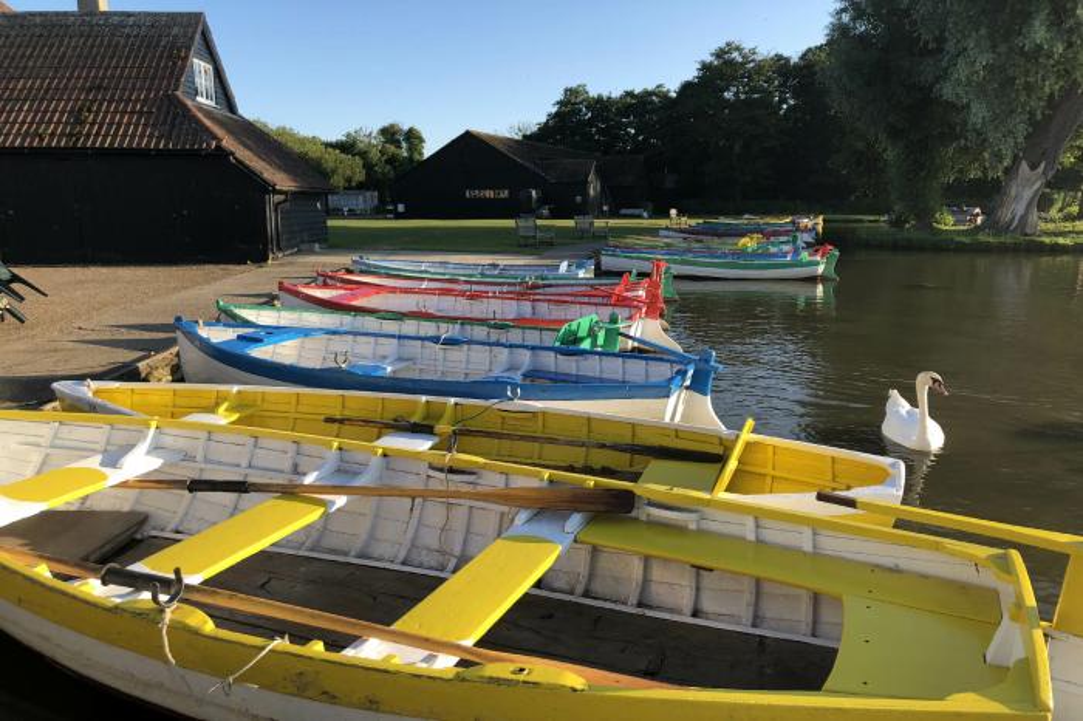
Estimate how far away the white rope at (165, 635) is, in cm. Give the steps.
Endpoints: (167, 605), (168, 665)
Real size ≈ 29.8 cm
Size in the image = sqrt((168 - 167)^2 + (665 - 605)^2) = 60 px
Focal length ≈ 790 px
Depth = focal length * real size / size in the image = 790 * 29.8 / 60 = 392.4 cm
